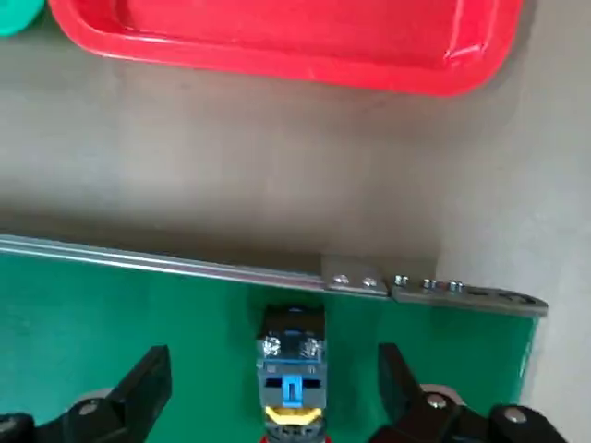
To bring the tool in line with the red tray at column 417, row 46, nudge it right.
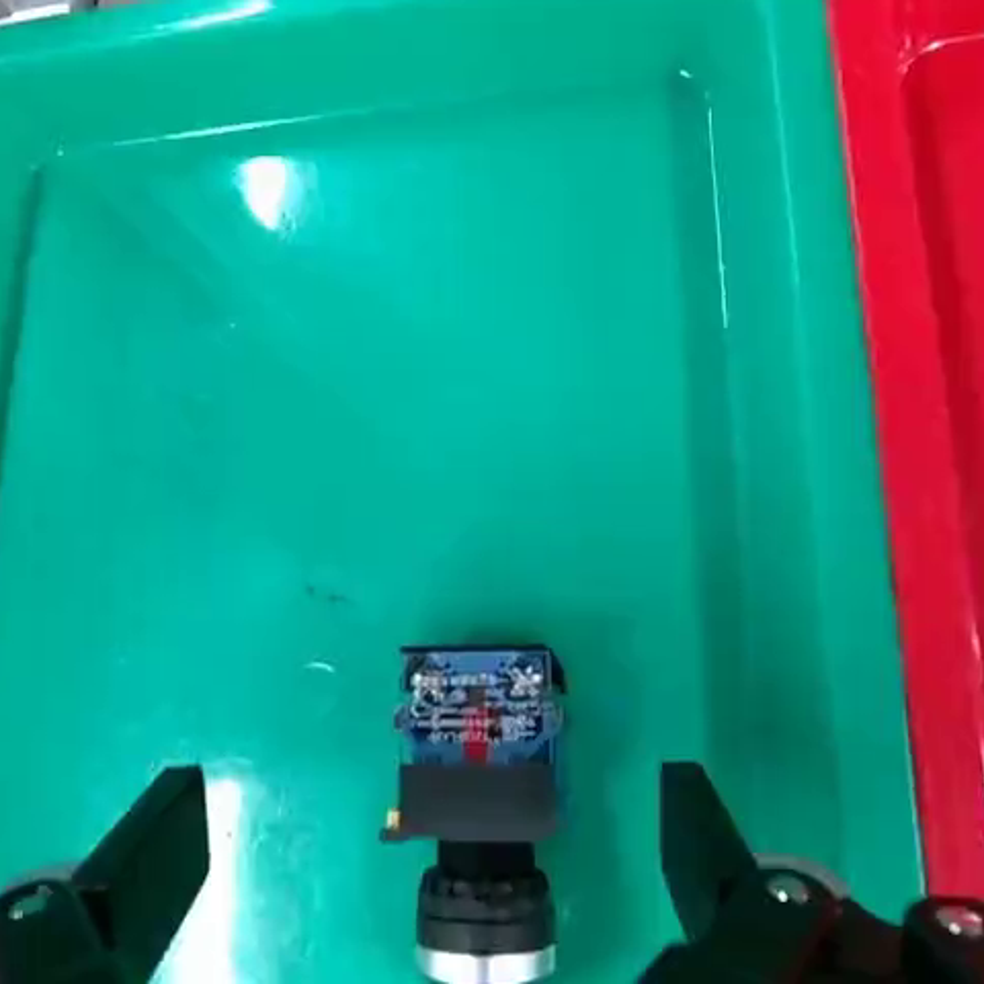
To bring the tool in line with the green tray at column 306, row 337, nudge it left.
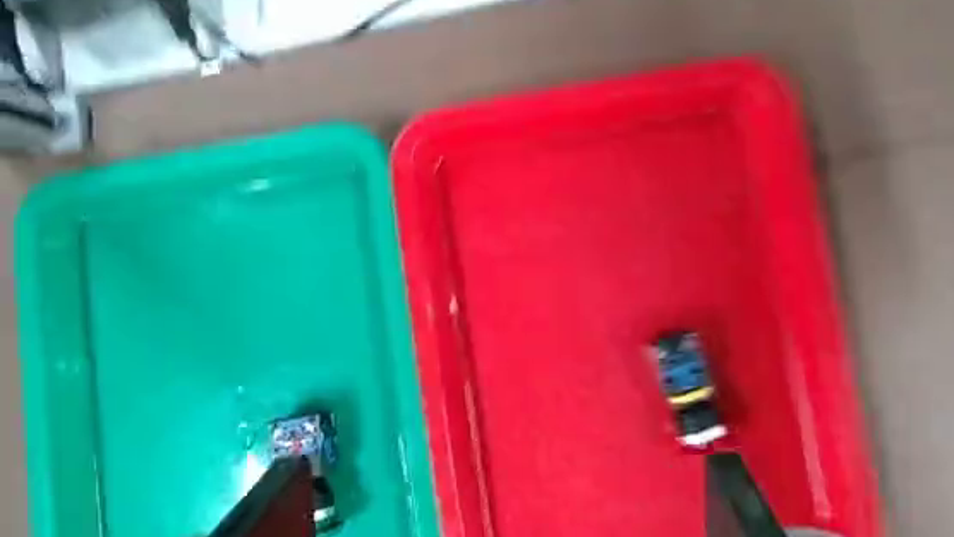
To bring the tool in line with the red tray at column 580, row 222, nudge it right.
